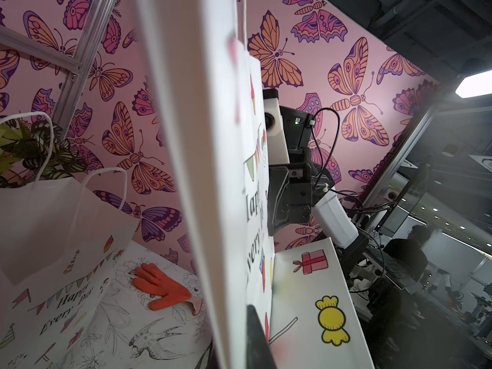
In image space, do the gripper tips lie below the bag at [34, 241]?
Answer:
Yes.
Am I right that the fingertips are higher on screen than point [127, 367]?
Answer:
Yes.
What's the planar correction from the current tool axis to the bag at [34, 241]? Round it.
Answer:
Move 13 inches to the left and 5 inches down.
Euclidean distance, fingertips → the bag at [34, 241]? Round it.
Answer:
Distance from the fingertips to the bag: 17 inches.
